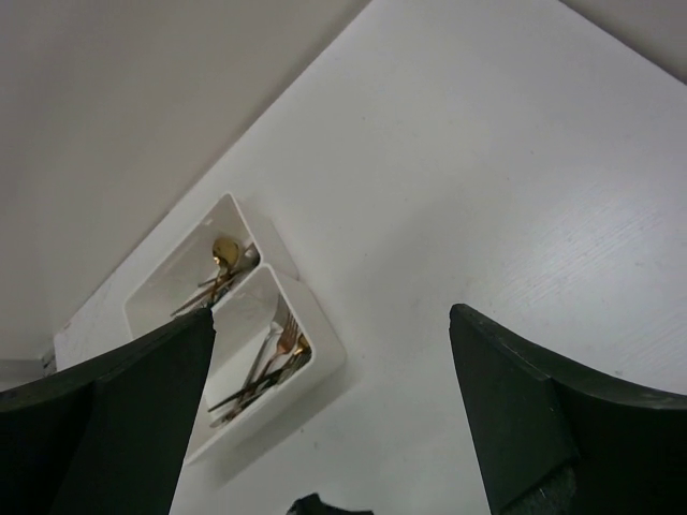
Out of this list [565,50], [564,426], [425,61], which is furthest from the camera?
[425,61]

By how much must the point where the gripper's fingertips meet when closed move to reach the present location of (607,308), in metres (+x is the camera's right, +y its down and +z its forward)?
(0.253, 0.026, 0.249)

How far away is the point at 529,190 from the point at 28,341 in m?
1.023

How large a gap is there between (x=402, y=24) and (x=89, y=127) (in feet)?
1.580

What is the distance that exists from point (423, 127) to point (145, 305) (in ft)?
1.642

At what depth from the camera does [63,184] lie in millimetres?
666

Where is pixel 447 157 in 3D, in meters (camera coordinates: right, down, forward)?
(0.126, -0.128, 0.524)

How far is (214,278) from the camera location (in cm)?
66.9

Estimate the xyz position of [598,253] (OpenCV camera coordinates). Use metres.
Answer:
(0.248, -0.007, 0.412)

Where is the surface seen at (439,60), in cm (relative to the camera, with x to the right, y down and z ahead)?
(12.6, -26.8, 56.4)

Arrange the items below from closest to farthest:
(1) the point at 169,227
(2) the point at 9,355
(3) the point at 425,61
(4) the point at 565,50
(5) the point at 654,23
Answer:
(5) the point at 654,23
(4) the point at 565,50
(3) the point at 425,61
(1) the point at 169,227
(2) the point at 9,355

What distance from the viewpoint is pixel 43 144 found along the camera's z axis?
605 mm

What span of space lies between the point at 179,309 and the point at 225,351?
0.123m

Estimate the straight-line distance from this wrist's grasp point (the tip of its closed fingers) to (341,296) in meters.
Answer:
0.409

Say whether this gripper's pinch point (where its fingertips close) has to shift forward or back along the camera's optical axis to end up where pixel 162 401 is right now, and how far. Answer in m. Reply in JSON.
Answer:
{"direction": "back", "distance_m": 0.042}

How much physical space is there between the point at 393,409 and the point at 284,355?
0.167 meters

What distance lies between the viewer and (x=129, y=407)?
0.299 feet

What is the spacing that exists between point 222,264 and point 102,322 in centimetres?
39.4

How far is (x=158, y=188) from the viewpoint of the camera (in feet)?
2.485

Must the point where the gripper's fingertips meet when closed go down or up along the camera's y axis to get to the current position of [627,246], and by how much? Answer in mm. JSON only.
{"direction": "up", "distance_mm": 33}

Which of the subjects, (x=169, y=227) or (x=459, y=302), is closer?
(x=459, y=302)

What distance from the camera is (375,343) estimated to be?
51.6 centimetres

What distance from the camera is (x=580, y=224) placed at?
427 mm

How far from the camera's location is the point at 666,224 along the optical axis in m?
0.388

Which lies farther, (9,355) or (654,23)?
(9,355)

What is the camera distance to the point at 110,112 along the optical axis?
61.4 centimetres

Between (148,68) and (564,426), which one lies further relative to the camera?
(148,68)
